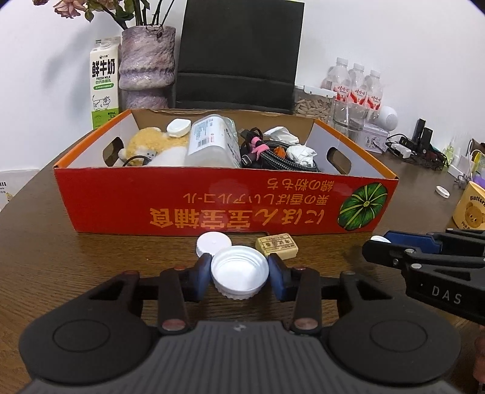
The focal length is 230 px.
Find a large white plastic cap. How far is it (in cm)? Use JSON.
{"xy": [240, 276], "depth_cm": 13.9}
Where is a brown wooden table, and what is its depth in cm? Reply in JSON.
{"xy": [61, 273], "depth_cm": 14.1}
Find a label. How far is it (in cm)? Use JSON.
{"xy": [212, 142], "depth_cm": 20.0}
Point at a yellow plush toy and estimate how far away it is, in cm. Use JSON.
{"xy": [148, 145], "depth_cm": 25.4}
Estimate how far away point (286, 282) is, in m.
0.102
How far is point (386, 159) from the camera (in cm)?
49.9
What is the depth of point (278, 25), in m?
0.365
